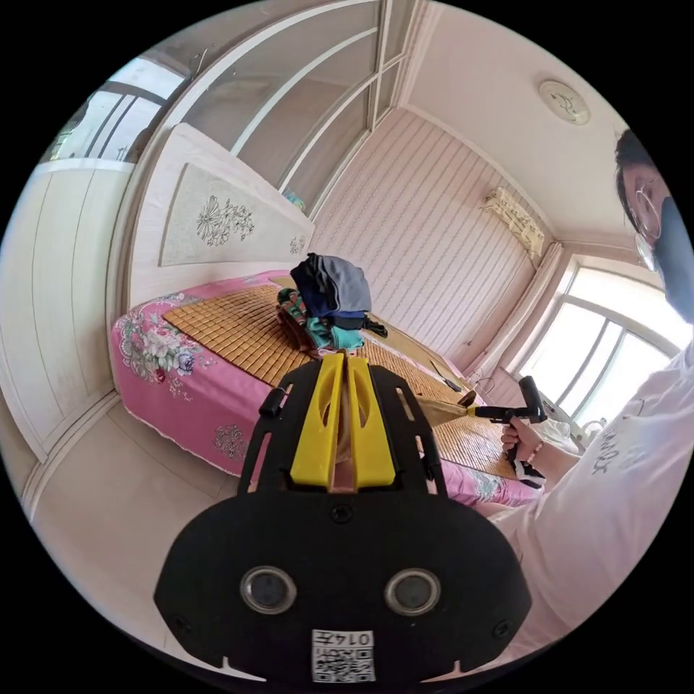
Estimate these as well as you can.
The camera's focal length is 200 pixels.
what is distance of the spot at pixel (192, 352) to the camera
17.8 in
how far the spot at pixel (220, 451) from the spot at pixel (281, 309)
22.3 in
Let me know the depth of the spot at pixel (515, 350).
86.7 in
